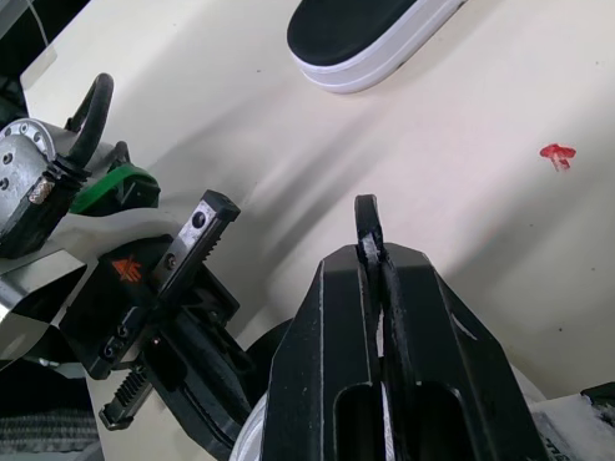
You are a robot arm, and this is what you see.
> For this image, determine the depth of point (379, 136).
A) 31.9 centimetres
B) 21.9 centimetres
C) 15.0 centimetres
B) 21.9 centimetres
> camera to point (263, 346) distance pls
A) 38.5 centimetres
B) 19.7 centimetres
B) 19.7 centimetres
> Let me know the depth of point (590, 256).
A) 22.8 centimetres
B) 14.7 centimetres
B) 14.7 centimetres
